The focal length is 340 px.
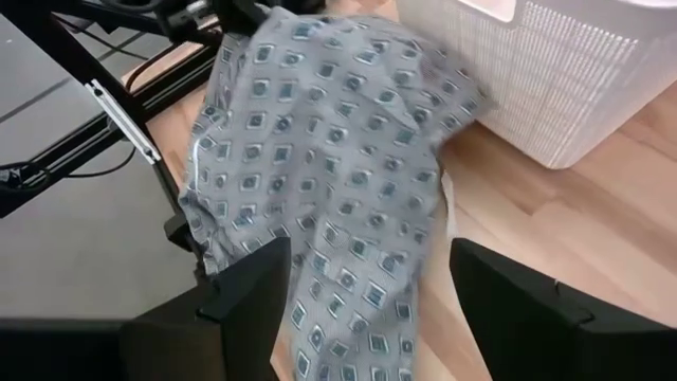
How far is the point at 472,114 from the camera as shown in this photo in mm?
365

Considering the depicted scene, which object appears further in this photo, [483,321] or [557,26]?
[557,26]

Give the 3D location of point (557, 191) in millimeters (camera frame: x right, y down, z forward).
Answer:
(248, -2, 386)

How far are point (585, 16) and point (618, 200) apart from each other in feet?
0.726

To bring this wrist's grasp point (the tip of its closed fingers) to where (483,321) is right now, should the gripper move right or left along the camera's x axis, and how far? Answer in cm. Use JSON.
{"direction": "right", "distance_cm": 2.6}

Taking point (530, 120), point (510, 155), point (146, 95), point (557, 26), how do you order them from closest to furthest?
point (557, 26) → point (530, 120) → point (510, 155) → point (146, 95)

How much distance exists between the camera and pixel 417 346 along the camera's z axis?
34.2cm

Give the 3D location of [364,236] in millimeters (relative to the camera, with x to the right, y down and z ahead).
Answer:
(25, 43, 337)

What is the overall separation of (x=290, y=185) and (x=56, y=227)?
203.9cm

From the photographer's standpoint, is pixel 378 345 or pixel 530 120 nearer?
pixel 378 345

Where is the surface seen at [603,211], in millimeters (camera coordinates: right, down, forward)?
(283, 20, 364)

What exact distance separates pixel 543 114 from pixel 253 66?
295 mm

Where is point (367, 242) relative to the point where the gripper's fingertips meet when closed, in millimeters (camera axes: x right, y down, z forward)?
(17, 30, 227)

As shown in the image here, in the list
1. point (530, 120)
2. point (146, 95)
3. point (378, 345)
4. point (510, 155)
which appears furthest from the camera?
point (146, 95)

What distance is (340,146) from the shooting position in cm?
33.9

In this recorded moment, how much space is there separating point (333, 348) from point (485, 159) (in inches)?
11.27

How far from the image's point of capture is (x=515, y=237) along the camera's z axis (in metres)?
0.372

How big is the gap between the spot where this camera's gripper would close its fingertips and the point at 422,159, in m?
0.240

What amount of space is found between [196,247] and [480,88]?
0.411 meters

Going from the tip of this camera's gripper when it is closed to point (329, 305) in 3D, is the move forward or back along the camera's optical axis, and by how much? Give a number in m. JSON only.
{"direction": "forward", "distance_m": 0.219}

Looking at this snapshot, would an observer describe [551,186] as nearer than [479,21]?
No

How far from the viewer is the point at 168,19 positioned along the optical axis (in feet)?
1.104

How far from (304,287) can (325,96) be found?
19.0 centimetres

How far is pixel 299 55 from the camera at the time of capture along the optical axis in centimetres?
33.7

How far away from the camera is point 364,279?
1.078ft

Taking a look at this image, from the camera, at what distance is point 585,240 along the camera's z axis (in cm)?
35.4

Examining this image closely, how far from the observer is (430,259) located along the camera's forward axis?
1.257ft
